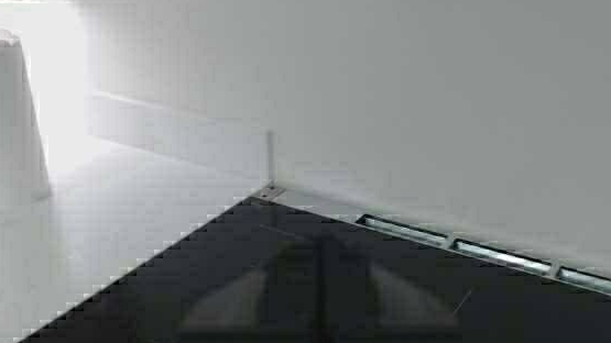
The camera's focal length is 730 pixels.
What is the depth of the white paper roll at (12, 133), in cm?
99.9
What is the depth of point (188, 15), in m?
1.01
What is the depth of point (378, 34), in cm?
89.2
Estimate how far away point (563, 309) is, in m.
0.84
